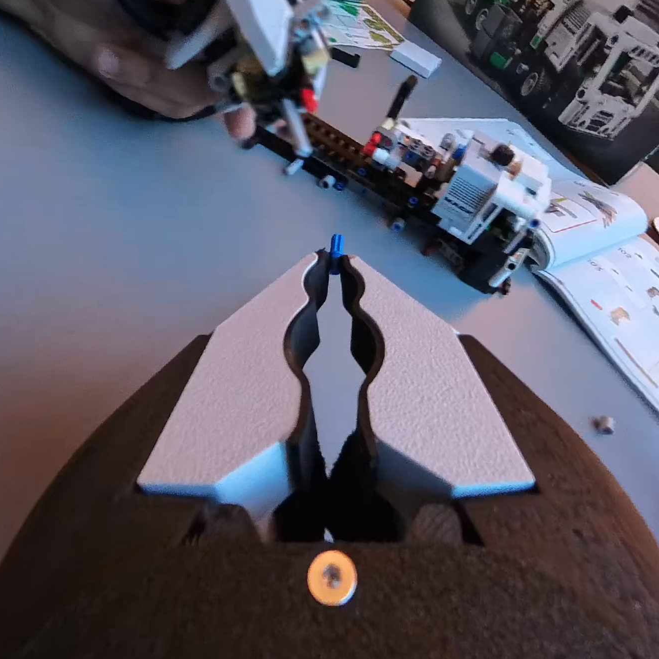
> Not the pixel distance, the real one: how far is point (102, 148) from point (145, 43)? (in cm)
~6.1 cm
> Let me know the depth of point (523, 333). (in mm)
~257 mm
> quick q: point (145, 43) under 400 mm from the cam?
yes
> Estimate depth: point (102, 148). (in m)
~0.224 m
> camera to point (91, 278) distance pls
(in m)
~0.182 m
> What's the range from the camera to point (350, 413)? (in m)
~0.189 m
